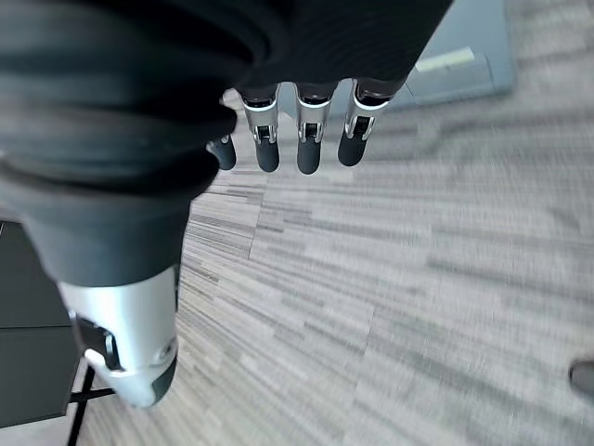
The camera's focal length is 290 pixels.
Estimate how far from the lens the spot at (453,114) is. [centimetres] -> 60.8
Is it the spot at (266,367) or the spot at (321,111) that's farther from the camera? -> spot at (266,367)
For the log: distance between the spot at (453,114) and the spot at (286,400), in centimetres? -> 77.1
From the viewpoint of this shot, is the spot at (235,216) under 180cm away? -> yes
